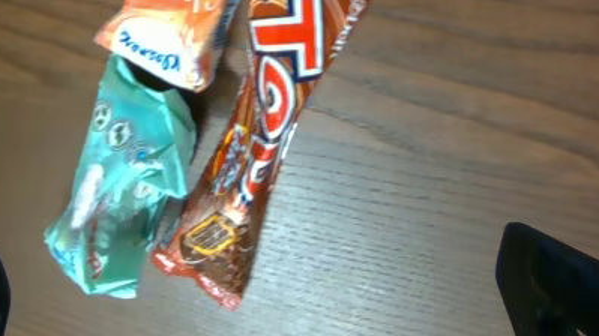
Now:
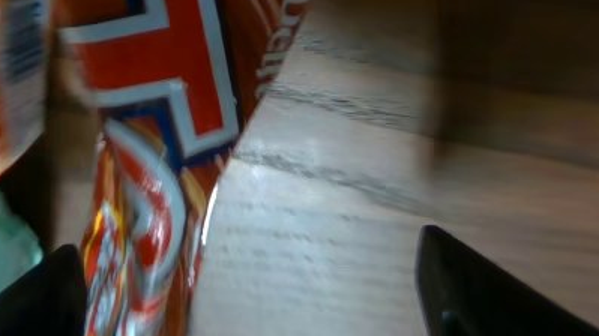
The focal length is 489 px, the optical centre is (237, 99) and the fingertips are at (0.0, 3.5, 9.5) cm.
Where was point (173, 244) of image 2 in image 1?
[286, 119]
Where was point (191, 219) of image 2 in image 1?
[296, 108]
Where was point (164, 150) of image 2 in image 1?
[291, 72]
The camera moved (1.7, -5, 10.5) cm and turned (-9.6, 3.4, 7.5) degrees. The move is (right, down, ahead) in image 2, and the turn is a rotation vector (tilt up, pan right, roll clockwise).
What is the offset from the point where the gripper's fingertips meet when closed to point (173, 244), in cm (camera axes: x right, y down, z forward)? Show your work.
In image 1: (286, 119)
Lens distortion: small
Without the rotation = (286, 119) rotated by (9.6, -3.4, -7.5) degrees = (254, 32)
Shift in y = 32 - 244 = -212 px
Pixels from centre = 32 - 99 = -67 px
Depth = (focal length * move down - pixels from centre * move ahead) / shift = (489 * (-5) - (-67) * 10.5) / (-212) = (-2445 - (-703.5)) / (-212) = -1741.5 / (-212) = 8.2 cm
Right of the camera = (x - centre x) * depth / focal length = (173 - 237) * 8.2 / 489 = -1.1 cm
Down from the camera = (y - centre y) * depth / focal length = (244 - 99) * 8.2 / 489 = 2.4 cm
From the fingertips = (right, down, depth) - fingertips = (-1.1, 2.4, 8.2) - (0.0, 3.5, 9.5) = (-1.1, -1.1, -1.3) cm
If I closed now, would that point be between the fingertips? maybe
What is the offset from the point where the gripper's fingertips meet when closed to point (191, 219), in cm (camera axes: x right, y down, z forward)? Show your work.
In image 1: (296, 108)
Lens distortion: small
Without the rotation = (296, 108) rotated by (9.6, -3.4, -7.5) degrees = (263, 20)
Shift in y = 20 - 219 = -199 px
Pixels from centre = 20 - 99 = -79 px
Depth = (focal length * move down - pixels from centre * move ahead) / shift = (489 * (-5) - (-79) * 10.5) / (-199) = (-2445 - (-829.5)) / (-199) = -1615.5 / (-199) = 8.1 cm
Right of the camera = (x - centre x) * depth / focal length = (191 - 237) * 8.1 / 489 = -0.8 cm
Down from the camera = (y - centre y) * depth / focal length = (219 - 99) * 8.1 / 489 = 2.0 cm
From the fingertips = (right, down, depth) - fingertips = (-0.8, 2.0, 8.1) - (0.0, 3.5, 9.5) = (-0.8, -1.5, -1.4) cm
If I closed now, would that point be between the fingertips? no
